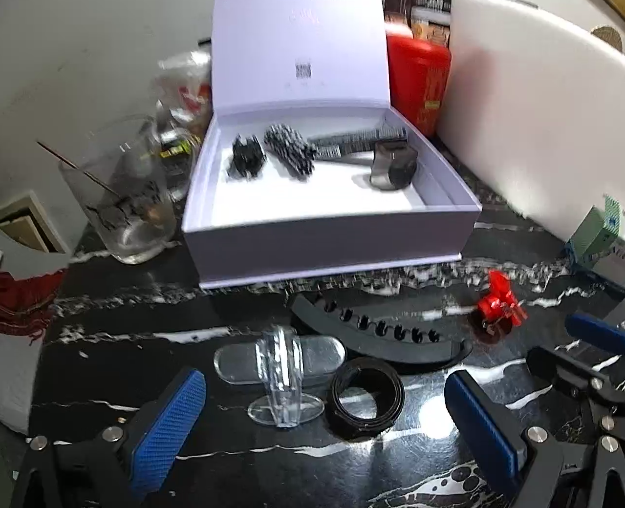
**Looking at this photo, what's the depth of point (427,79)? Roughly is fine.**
It's 0.33 m away.

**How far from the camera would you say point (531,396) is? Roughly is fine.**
0.16 m.

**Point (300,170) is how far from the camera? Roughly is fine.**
Close to 0.31 m.

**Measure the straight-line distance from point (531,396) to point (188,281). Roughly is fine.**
~0.29 m

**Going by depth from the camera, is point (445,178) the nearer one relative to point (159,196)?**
no

